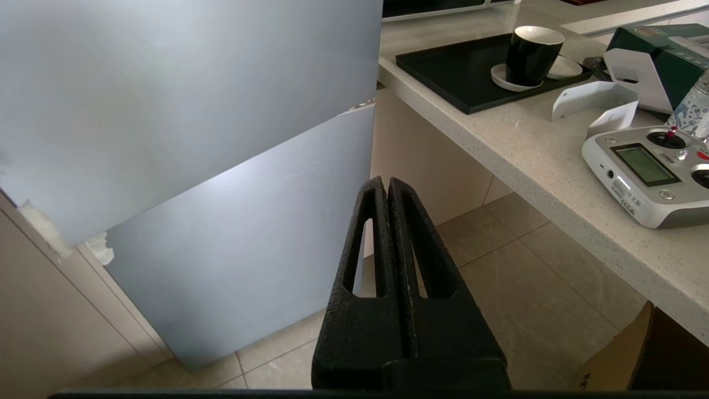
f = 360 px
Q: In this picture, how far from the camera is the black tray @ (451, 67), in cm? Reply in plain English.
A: Looking through the camera, the black tray @ (451, 67) is about 76.6 cm away.
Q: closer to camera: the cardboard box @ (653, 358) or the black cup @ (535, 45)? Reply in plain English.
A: Comparing how far the cardboard box @ (653, 358) and the black cup @ (535, 45) are from the camera, the nearer is the black cup.
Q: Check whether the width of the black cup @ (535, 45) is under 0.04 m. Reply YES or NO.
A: NO
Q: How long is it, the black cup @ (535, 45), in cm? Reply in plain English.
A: Tip to tip, the black cup @ (535, 45) measures about 11.9 cm.
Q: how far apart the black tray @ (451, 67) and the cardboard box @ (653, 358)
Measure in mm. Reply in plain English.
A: The distance separating the black tray @ (451, 67) and the cardboard box @ (653, 358) is roughly 819 mm.
